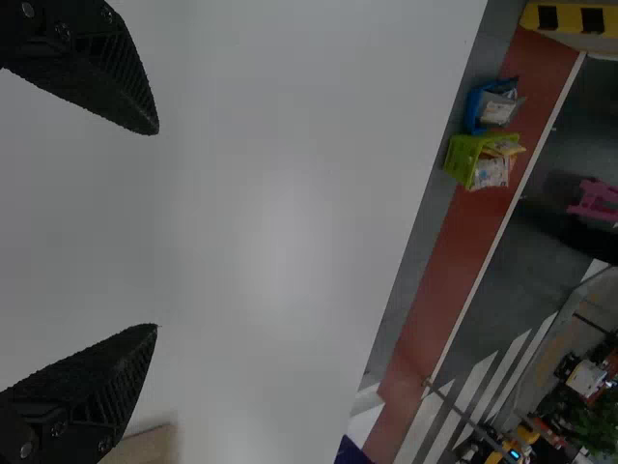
Q1. How far back from the lens is point (432, 316)?
a: 177 cm
b: 292 cm
A1. b

Q2. Relative to the camera, is point (156, 143) nearer than point (129, 27)?
a: No
b: Yes
A2. a

Q3. Work out how far point (129, 27) is from point (433, 294).
a: 275 cm
b: 172 cm
c: 442 cm
A3. a

Q4. How much distance separates the camera from point (433, 294)?
a: 273 cm
b: 461 cm
c: 1315 cm
d: 778 cm
A4. a

Q5. Distance between point (42, 322) and point (545, 386) please
a: 998 cm
b: 1983 cm
A5. a

Q6. I want to know how far point (432, 316) is from point (511, 251).
a: 175 cm
b: 101 cm
A6. b

